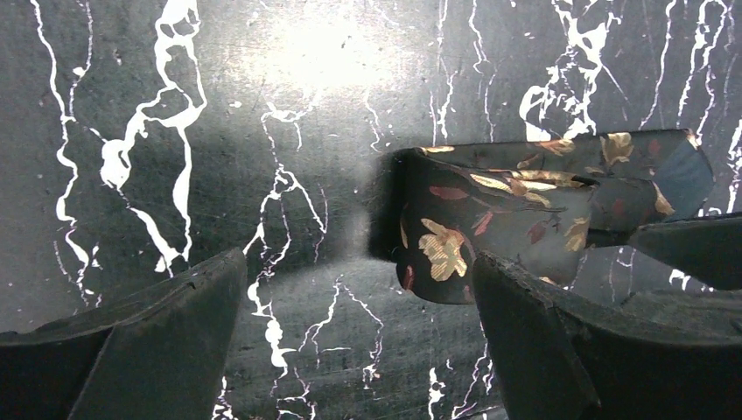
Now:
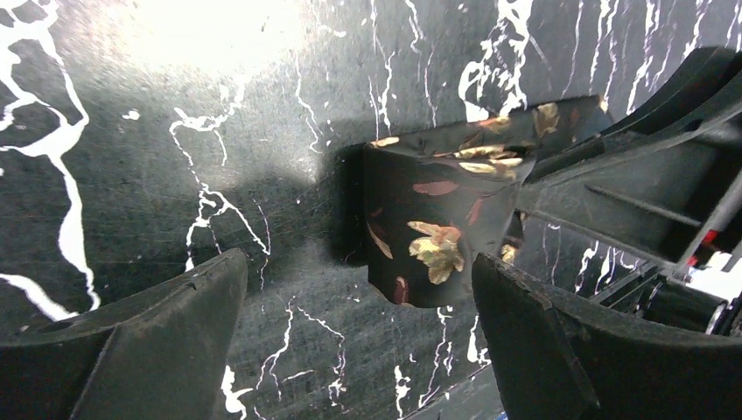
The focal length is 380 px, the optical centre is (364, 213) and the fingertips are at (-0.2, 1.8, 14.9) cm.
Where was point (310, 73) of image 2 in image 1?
[378, 83]
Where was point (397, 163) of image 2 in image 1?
[423, 166]
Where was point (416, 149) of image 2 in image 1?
[471, 160]
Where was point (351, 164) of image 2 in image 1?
[406, 166]
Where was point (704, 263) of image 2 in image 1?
out of view
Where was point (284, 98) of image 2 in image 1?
[354, 102]
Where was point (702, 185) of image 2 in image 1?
out of view
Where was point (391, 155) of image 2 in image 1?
[422, 159]
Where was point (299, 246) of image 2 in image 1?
[352, 230]
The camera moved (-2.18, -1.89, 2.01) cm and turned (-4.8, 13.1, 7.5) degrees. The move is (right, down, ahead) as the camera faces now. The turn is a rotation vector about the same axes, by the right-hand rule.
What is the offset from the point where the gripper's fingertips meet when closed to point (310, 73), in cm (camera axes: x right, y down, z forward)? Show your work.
In image 1: (378, 83)
Lens distortion: small
Without the rotation = (378, 83) rotated by (4.8, -13.1, -7.5) degrees = (269, 48)
Shift in x = 269 − 310 = -41 px
Pixels from centre = 269 − 364 = -95 px
Depth = (focal length × move right − pixels from centre × move ahead) / shift = (380 × (-2.18) − (-95) × 2.01) / (-41) = (-828.4 − (-190.95)) / (-41) = -637.45 / (-41) = 15.5 cm
Right of the camera = (x − centre x) × depth / focal length = (310 − 364) × 15.5 / 380 = -2.2 cm
Down from the camera = (y − centre y) × depth / focal length = (73 − 213) × 15.5 / 380 = -5.7 cm
Offset = (right, down, depth) − fingertips = (-2.2, -5.7, 15.5) − (-0.2, 1.8, 14.9) = (-2.0, -7.5, 0.6) cm
Would the fingertips close on that exact spot? no
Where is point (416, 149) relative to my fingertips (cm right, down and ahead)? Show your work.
In image 1: (471, 160)
Lens distortion: small
Without the rotation = (471, 160) rotated by (4.8, -13.1, -7.5) degrees = (373, 122)
Shift in x = 373 − 416 = -43 px
Pixels from centre = 373 − 364 = 9 px
Depth = (focal length × move right − pixels from centre × move ahead) / shift = (380 × (-2.18) − 9 × 2.01) / (-43) = (-828.4 − 18.09) / (-43) = -846.49 / (-43) = 19.7 cm
Right of the camera = (x − centre x) × depth / focal length = (416 − 364) × 19.7 / 380 = 2.7 cm
Down from the camera = (y − centre y) × depth / focal length = (149 − 213) × 19.7 / 380 = -3.3 cm
Offset = (right, down, depth) − fingertips = (2.7, -3.3, 19.7) − (-0.2, 1.8, 14.9) = (2.9, -5.1, 4.8) cm
Would the fingertips close on that exact spot? no
